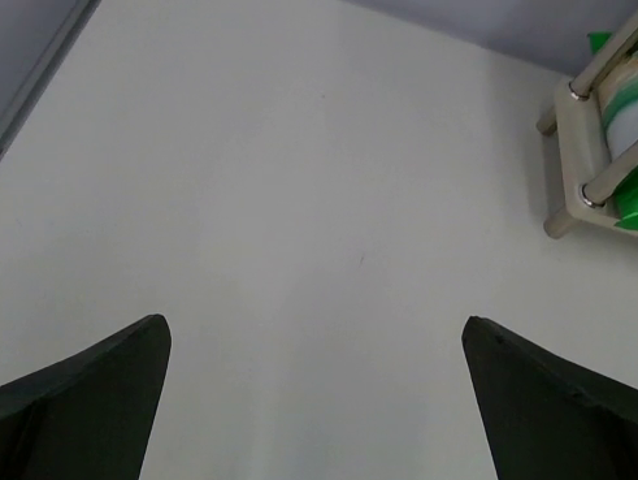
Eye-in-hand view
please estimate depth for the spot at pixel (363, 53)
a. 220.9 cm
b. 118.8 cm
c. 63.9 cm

c. 63.9 cm

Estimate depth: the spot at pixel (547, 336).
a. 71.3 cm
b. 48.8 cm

b. 48.8 cm

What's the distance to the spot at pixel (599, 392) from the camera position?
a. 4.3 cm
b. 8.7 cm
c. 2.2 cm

b. 8.7 cm

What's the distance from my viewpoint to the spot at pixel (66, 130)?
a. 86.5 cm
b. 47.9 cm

b. 47.9 cm

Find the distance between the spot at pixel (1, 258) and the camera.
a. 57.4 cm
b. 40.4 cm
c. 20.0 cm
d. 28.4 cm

b. 40.4 cm

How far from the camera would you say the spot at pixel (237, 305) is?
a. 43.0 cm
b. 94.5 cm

a. 43.0 cm

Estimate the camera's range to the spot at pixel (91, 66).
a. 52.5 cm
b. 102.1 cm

a. 52.5 cm

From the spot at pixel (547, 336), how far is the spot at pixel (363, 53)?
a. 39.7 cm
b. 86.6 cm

a. 39.7 cm

